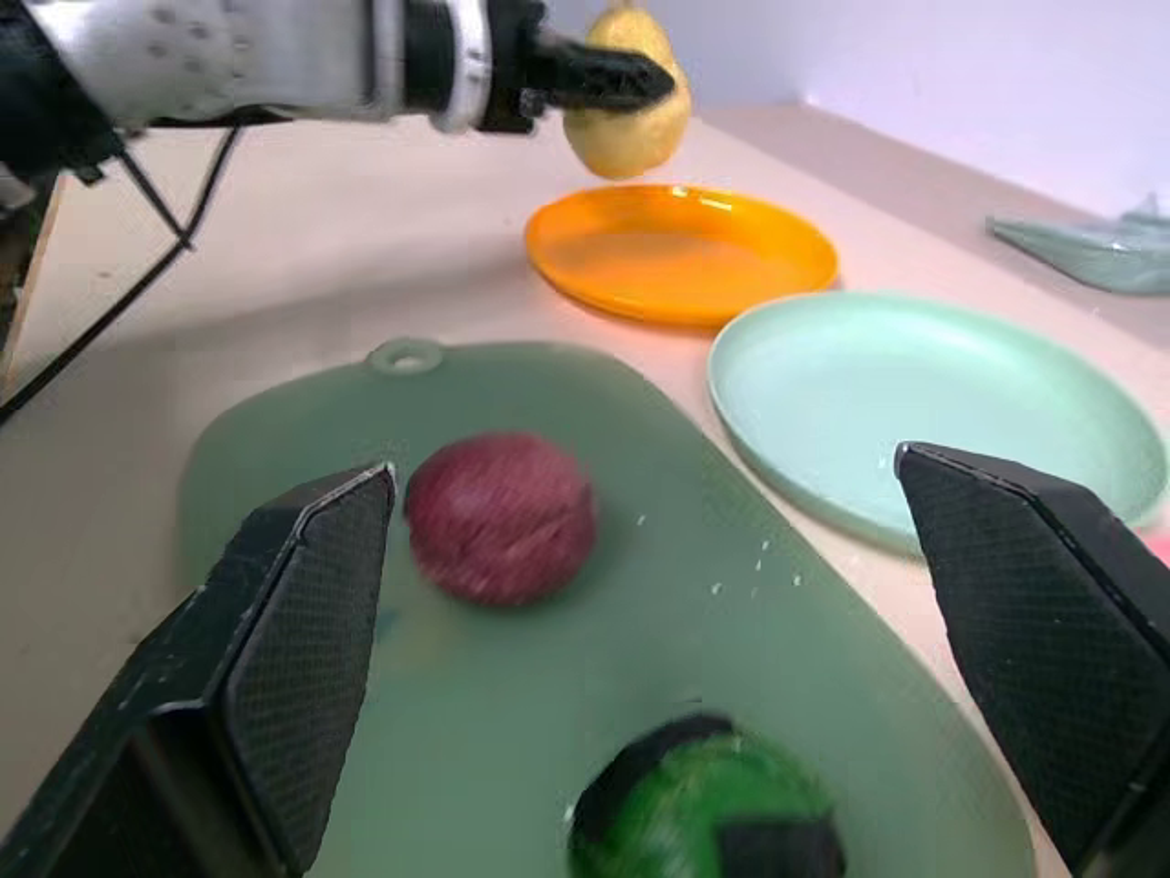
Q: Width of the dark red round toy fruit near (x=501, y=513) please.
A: Around 5.9 cm, I'd say.
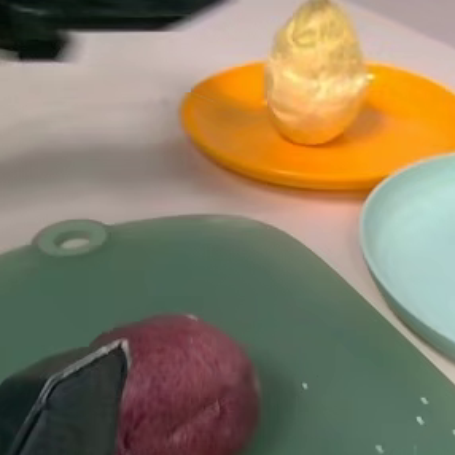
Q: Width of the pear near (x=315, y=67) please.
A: Around 6.5 cm, I'd say.
